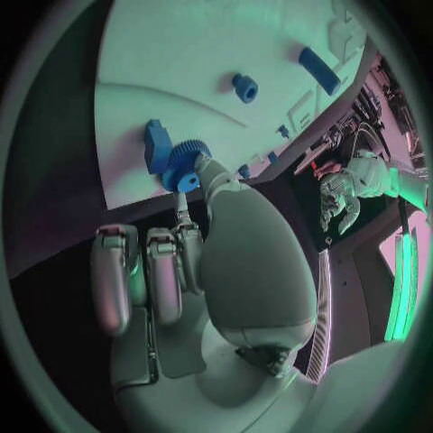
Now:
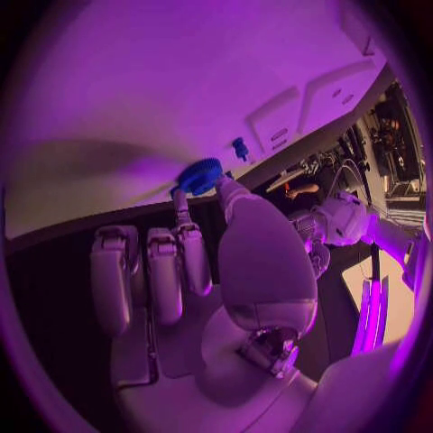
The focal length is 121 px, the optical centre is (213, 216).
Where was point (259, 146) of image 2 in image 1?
[293, 129]
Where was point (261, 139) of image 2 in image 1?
[294, 123]
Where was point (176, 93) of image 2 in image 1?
[267, 105]
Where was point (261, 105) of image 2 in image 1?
[295, 104]
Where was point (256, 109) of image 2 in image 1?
[292, 106]
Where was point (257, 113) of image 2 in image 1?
[293, 108]
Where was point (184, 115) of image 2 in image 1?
[265, 115]
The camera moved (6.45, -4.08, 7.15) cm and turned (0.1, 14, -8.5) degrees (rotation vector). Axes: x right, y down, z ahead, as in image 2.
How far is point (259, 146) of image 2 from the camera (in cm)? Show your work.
Match in image 1: (293, 129)
Lens distortion: too large to triangulate
Depth by eye ≈ 15.9 cm
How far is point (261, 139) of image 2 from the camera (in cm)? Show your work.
Match in image 1: (294, 123)
Lens distortion: too large to triangulate
Depth by eye ≈ 12.6 cm
